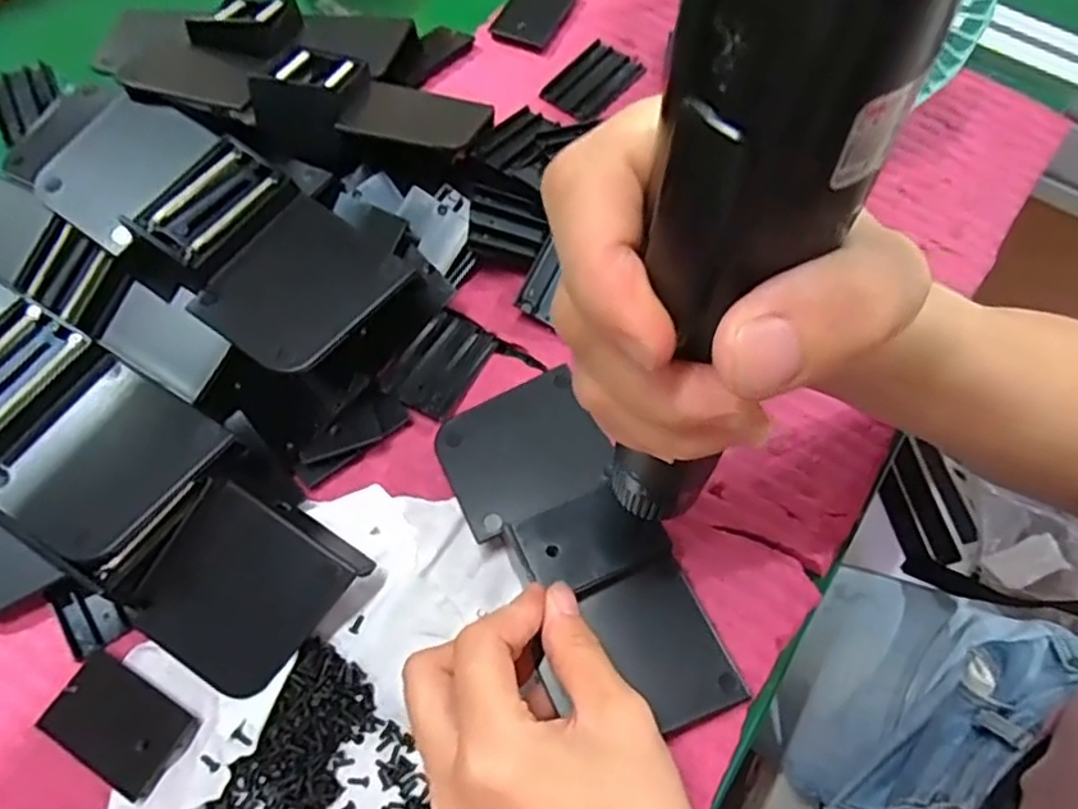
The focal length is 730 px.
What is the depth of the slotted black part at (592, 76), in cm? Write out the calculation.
Edges: (562, 113), (626, 54)
Physical size ≈ 5.0 cm
Size in the image = sqrt((626 - 562)^2 + (113 - 54)^2) = 87 px
Depth = focal length * physical size / size in the image = 730 * 5.0 / 87 = 42.0 cm
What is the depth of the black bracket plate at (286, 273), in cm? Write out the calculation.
Edges: (235, 347), (358, 232)
Physical size ≈ 7.0 cm
Size in the image = sqrt((358 - 235)^2 + (347 - 232)^2) = 168 px
Depth = focal length * physical size / size in the image = 730 * 7.0 / 168 = 30.4 cm
